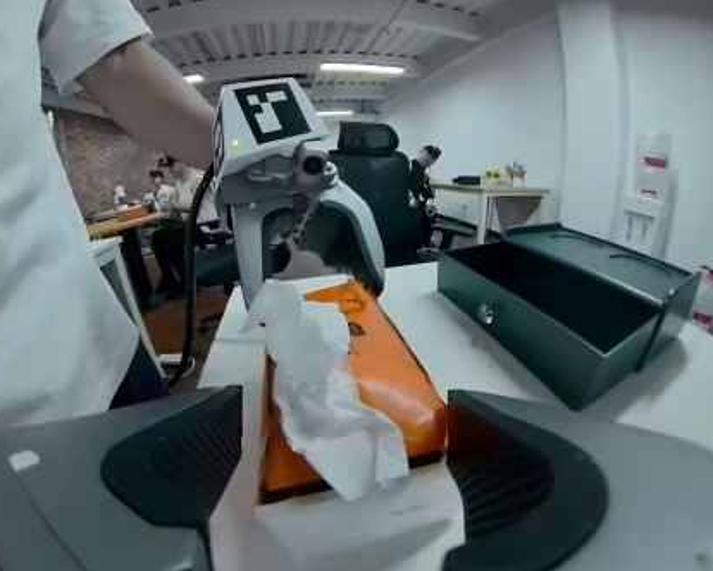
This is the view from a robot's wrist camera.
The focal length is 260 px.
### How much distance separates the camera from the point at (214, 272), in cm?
The point at (214, 272) sits about 118.3 centimeters away.

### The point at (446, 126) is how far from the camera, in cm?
353.6 centimeters, roughly.

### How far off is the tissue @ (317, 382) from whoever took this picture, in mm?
The camera is 83 millimeters from the tissue @ (317, 382).

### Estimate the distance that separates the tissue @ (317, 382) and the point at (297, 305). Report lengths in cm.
Approximately 2.8 centimeters.

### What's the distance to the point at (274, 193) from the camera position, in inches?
Depth: 7.9 inches.

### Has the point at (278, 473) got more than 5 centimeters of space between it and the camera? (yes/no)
yes

